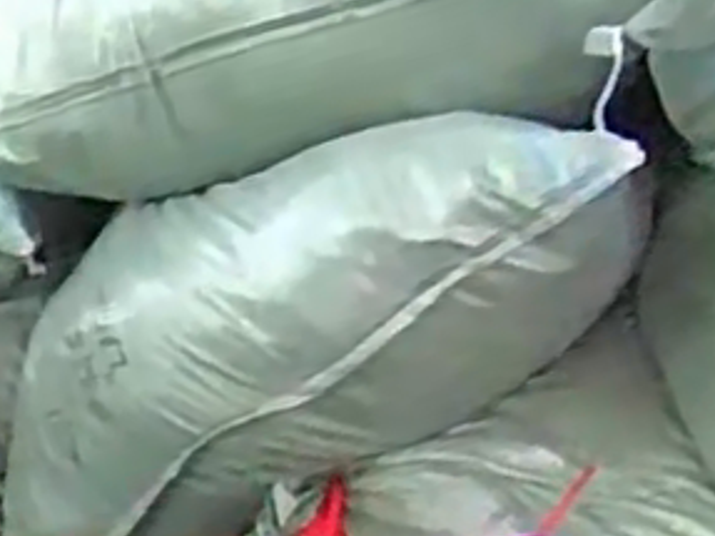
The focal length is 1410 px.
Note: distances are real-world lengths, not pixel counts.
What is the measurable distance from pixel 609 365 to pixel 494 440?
11.0 centimetres

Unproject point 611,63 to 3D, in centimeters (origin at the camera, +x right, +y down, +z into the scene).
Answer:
(17.1, -13.8, 100.4)

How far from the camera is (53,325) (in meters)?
1.27

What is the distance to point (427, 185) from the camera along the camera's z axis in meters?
1.04

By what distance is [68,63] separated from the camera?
1.20 m

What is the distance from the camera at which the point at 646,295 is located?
1202 millimetres

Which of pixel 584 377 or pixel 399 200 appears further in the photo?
pixel 584 377

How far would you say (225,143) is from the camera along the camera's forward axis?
1188mm

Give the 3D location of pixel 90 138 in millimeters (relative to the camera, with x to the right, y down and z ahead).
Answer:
(-231, -112, 1216)

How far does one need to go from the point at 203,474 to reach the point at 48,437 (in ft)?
0.49

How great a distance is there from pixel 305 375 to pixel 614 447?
0.839 feet

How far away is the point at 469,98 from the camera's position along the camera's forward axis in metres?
1.06

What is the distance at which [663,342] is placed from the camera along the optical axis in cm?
118.3

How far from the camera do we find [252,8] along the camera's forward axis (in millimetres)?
1126

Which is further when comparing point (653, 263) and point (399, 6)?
point (653, 263)

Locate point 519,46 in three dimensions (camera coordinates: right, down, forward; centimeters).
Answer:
(11.2, -15.6, 103.5)

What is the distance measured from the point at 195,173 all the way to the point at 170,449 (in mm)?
249

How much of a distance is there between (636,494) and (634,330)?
15.1cm

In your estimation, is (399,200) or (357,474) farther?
(357,474)

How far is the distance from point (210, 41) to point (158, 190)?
0.531ft

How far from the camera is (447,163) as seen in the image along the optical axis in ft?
3.42
